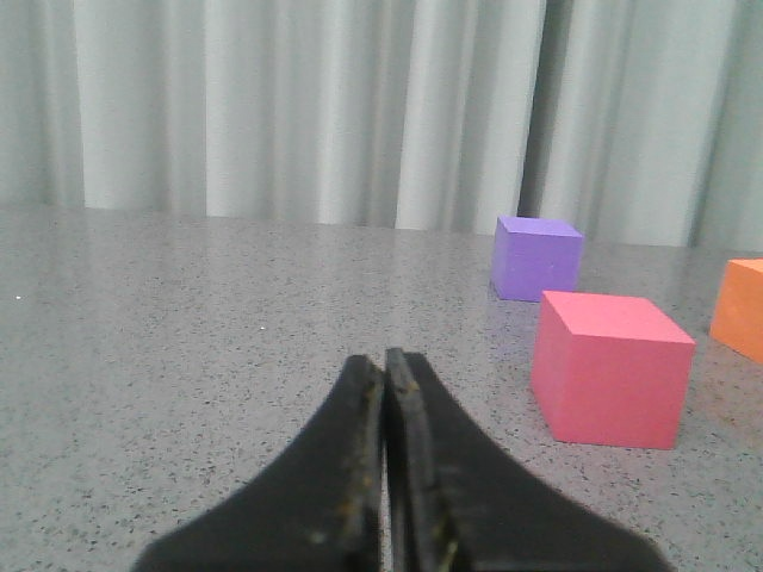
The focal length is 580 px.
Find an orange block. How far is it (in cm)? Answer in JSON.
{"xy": [737, 322], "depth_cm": 42.1}
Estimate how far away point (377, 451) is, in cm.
9.4
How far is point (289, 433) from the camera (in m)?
0.289
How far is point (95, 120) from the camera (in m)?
0.670
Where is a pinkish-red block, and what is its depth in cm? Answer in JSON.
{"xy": [613, 358], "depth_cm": 28.4}
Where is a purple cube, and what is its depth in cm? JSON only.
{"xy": [537, 250], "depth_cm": 47.7}
